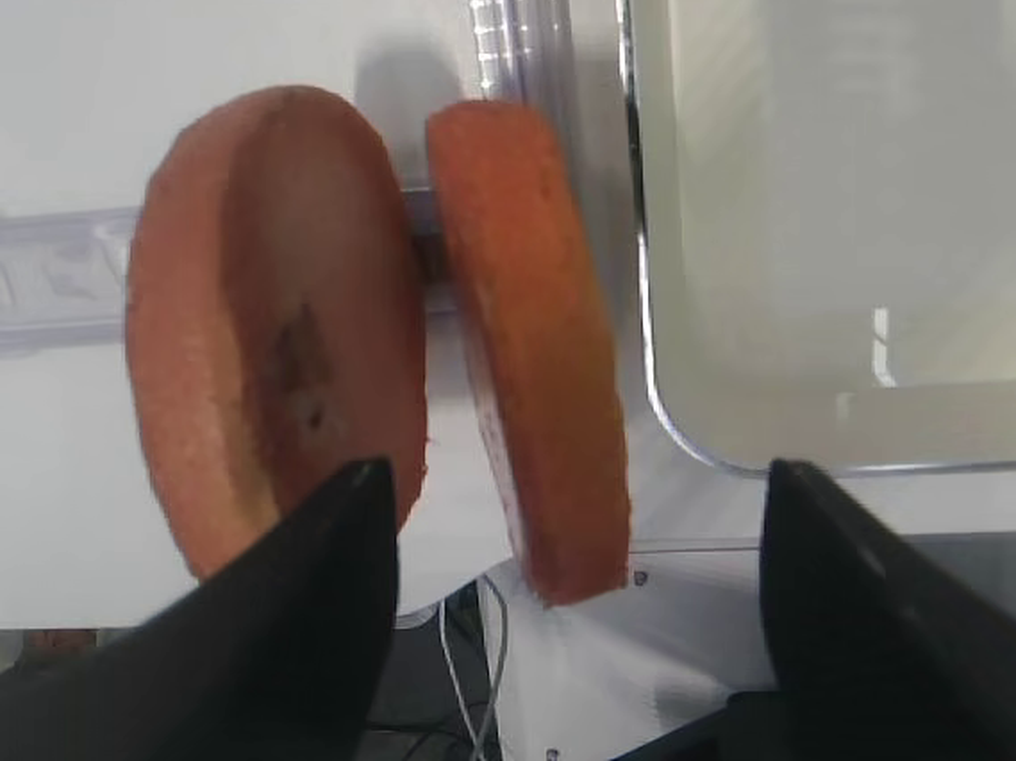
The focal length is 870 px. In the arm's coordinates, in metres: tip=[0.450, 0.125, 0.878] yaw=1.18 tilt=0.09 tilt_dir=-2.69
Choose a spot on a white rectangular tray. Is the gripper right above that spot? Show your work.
White rectangular tray: pixel (665, 351)
Going straight down, the gripper lands at: (583, 468)
Error right in the image: about 0.017 m
Error up in the image: about -0.017 m (as if seen from straight overhead; perspective puts the point's pixel above the landing spot)
Image right, in the arm's axes = (cos(yaw), sin(yaw)) = (cos(1.18), sin(1.18)) = (0.381, 0.925)
Image up, in the arm's axes = (-sin(yaw), cos(yaw)) = (-0.925, 0.381)
Move = error right * image right + error up * image up = 0.017 * (0.381, 0.925) + (-0.017) * (-0.925, 0.381) = (0.022, 0.009) m
Target = tip + move = (0.450, 0.125) + (0.022, 0.009) = (0.472, 0.134) m
Length of the move = sqrt(0.022^2 + 0.009^2) = 0.024 m
Lined up (within 0.02 m)? 0.024 >= 0.02, so no
